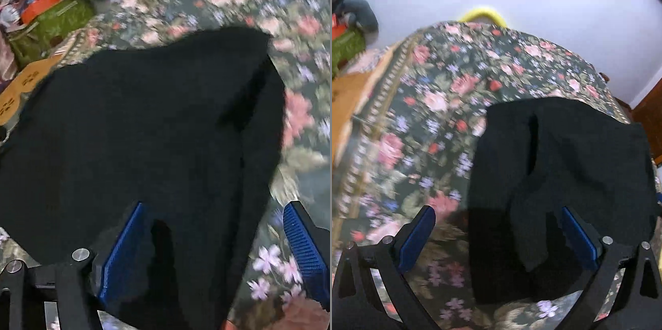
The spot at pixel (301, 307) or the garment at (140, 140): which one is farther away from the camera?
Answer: the garment at (140, 140)
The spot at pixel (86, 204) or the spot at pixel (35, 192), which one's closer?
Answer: the spot at pixel (86, 204)
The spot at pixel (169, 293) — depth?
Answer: 11.7 centimeters
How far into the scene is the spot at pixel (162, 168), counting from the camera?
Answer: 15.5 centimeters
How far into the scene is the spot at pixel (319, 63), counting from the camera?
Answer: 23.8 centimeters
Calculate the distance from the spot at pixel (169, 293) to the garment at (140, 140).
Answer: 10.2 centimeters
